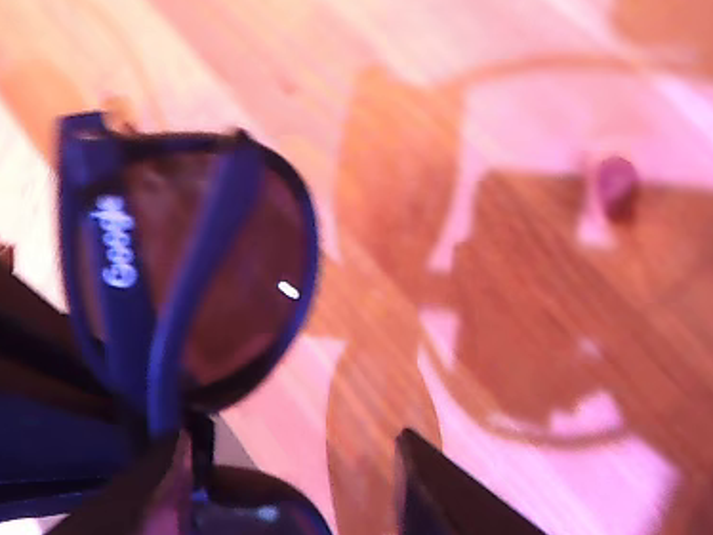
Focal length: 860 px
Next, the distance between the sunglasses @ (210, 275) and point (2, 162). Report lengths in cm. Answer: 26.2cm
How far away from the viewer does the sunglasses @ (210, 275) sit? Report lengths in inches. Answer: 5.8in
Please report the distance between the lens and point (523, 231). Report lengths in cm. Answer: 24.1cm
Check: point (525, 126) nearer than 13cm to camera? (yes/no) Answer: no
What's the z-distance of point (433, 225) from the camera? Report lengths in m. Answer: 0.256m
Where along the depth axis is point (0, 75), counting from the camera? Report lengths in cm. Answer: 36.5cm
